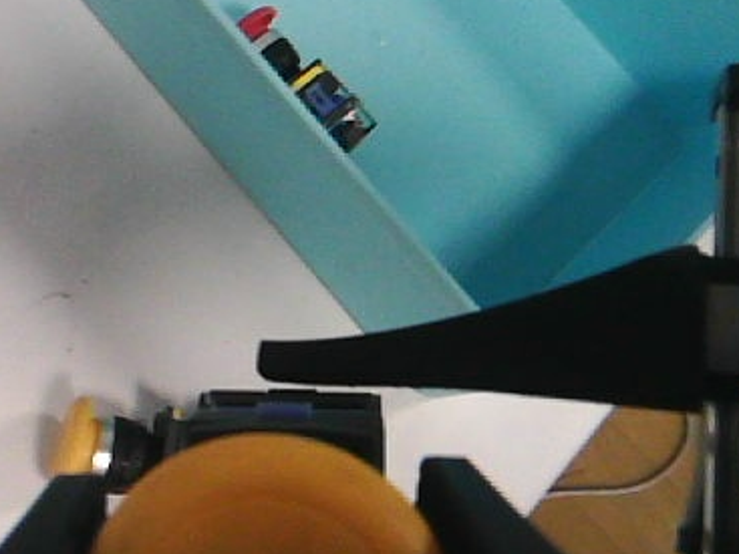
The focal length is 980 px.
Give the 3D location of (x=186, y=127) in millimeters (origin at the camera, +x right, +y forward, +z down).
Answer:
(-85, 450, -69)

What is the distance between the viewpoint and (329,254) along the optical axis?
1.406ft

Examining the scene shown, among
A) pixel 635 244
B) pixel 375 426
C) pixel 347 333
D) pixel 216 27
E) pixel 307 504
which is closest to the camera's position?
pixel 307 504

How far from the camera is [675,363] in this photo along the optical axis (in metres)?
0.167

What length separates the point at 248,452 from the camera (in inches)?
3.59

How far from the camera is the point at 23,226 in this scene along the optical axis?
1.352 feet

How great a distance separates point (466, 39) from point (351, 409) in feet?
1.312

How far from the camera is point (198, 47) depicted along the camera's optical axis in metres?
0.385

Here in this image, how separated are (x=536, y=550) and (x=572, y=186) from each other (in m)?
0.441

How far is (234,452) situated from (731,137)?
4.88 inches

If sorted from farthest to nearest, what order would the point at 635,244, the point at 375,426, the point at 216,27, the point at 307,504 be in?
the point at 635,244 → the point at 216,27 → the point at 375,426 → the point at 307,504

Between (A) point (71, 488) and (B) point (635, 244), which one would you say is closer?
(A) point (71, 488)

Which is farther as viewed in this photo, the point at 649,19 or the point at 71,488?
the point at 649,19

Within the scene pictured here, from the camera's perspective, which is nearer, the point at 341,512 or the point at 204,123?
the point at 341,512

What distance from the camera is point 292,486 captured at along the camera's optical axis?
0.089 m

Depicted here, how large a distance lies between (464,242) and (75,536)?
40.2 cm

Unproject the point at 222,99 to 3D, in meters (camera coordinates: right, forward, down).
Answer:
(-0.061, 0.402, -0.073)

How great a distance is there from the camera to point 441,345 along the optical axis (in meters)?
0.184

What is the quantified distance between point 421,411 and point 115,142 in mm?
181

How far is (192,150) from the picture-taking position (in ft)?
1.471

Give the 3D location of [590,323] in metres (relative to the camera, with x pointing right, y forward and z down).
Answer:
(0.038, 0.176, 0.008)

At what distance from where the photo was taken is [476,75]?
509 millimetres

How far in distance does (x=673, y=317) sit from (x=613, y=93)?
0.385 m
